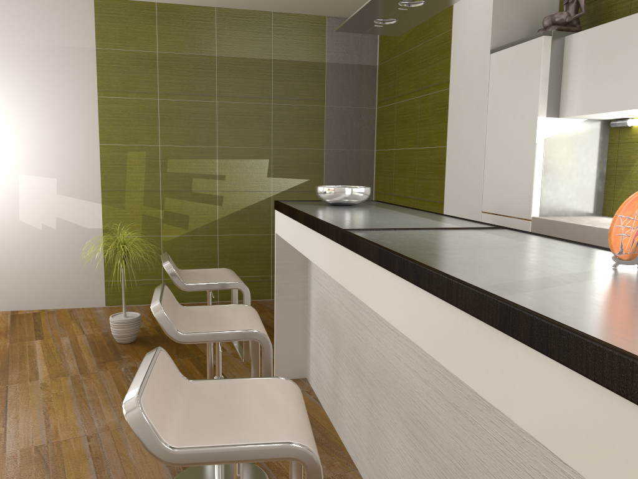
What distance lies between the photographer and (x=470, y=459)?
1491 mm

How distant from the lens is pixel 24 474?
7.90ft

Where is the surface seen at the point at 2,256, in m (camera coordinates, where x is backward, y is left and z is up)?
(-4.90, 2.81, -0.15)

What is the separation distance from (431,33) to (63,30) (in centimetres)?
312

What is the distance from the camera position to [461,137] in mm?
3850

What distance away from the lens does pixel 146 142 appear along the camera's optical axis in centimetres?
505

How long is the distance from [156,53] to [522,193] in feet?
11.4

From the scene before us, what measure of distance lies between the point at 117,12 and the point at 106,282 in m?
2.42

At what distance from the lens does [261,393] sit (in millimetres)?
1503

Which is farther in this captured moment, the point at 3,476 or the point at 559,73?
the point at 559,73

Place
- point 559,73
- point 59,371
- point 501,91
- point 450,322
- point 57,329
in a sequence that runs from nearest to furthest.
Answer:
point 450,322, point 559,73, point 501,91, point 59,371, point 57,329

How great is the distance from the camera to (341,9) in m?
5.05

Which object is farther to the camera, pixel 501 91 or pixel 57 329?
pixel 57 329

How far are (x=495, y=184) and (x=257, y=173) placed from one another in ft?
8.35

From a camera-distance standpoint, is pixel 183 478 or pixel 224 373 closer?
pixel 183 478

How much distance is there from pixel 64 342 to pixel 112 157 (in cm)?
173

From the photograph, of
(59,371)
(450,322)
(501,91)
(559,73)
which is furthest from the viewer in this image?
(59,371)

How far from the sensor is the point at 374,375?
224 cm

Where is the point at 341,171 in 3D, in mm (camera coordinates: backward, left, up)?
(-5519, -227, 682)

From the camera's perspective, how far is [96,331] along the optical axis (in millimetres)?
4424

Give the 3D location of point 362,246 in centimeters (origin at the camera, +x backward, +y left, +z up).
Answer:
(-170, -13, -2)

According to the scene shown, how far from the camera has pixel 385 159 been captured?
5306 millimetres

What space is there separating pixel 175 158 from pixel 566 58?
11.2 ft
